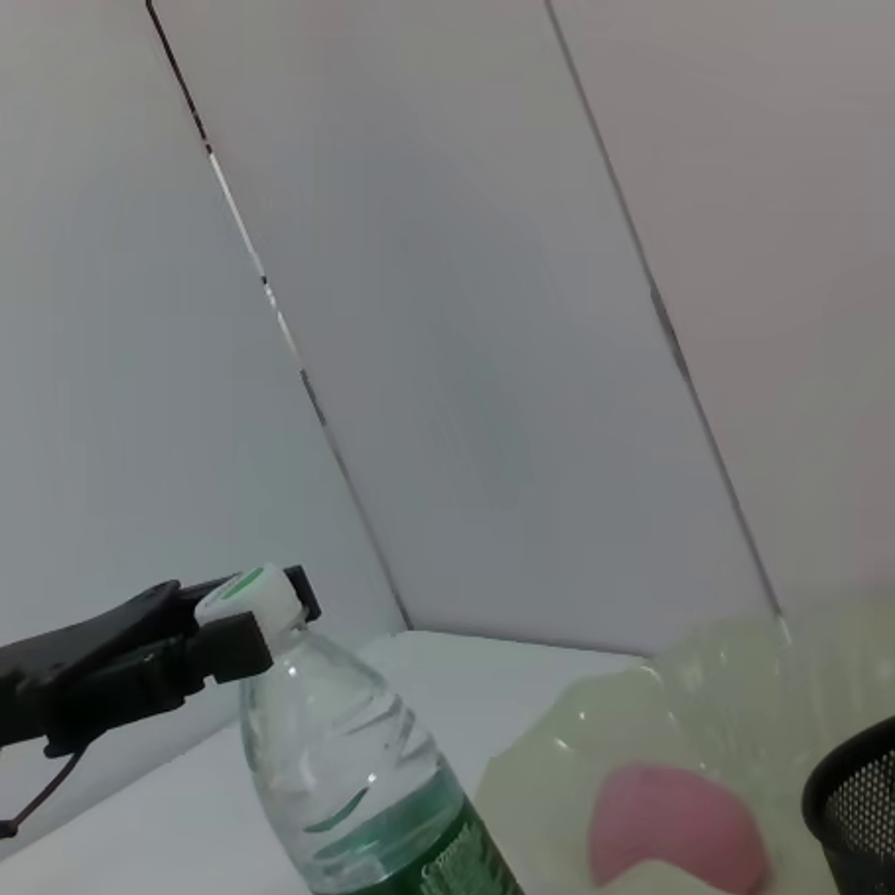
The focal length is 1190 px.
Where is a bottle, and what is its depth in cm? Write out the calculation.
Position in the image: (383, 817)
Edge pixels: (272, 829), (432, 735)
Size in the image = sqrt((432 - 272)^2 + (829 - 735)^2) = 186 px
Physical size: about 6.0 cm
Distance = focal length * physical size / size in the image = 1190 * 6.0 / 186 = 38.4 cm
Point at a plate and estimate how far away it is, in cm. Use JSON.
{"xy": [765, 700], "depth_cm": 55.4}
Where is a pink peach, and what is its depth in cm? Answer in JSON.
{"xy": [679, 830], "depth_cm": 45.4}
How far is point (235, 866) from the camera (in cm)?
68.9
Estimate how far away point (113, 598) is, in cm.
91.0
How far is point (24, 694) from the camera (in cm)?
38.6
